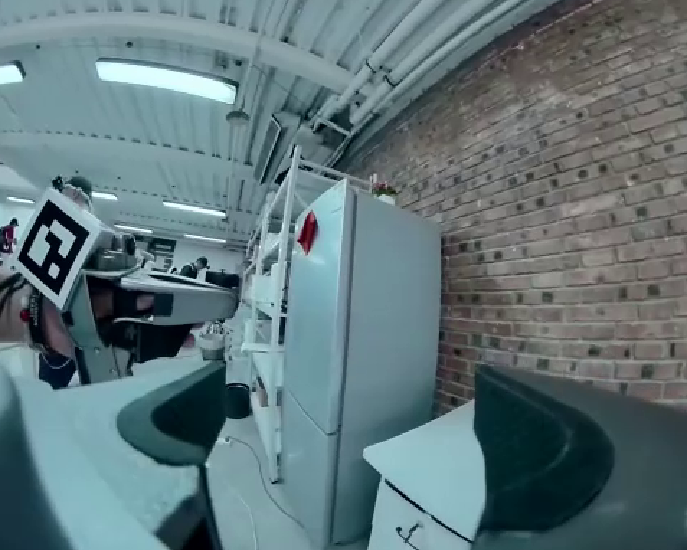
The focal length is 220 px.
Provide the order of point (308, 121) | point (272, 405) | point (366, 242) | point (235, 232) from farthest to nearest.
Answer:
point (235, 232) > point (308, 121) > point (272, 405) > point (366, 242)

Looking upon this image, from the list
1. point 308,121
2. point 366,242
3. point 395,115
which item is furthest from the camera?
point 308,121

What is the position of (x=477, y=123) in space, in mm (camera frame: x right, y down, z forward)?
(681, -759, 864)

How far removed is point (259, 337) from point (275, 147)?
1.932 meters

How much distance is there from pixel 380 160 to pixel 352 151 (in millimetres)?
576

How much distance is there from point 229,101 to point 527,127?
1921 millimetres

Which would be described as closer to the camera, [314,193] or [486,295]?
[486,295]

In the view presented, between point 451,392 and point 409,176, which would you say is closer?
point 451,392

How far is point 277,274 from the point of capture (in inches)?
44.39

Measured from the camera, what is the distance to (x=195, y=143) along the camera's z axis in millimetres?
2260

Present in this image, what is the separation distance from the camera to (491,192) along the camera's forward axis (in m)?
0.820

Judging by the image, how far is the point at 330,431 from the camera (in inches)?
24.70

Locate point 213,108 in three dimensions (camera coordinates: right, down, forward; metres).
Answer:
(-1.371, -1.744, 1.750)

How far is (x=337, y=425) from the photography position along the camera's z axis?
2.115 ft

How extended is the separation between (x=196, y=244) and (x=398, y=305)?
499.7cm

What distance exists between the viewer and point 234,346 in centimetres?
238.9

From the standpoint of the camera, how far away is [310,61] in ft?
3.935

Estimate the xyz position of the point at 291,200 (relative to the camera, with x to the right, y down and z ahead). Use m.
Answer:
(-0.293, -0.417, 1.176)

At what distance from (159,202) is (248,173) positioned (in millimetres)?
2602

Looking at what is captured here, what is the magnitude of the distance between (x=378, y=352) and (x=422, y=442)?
0.320 m

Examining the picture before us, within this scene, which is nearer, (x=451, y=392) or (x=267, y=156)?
(x=451, y=392)

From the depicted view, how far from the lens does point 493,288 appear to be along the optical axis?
0.796 m

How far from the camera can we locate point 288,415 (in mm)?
931
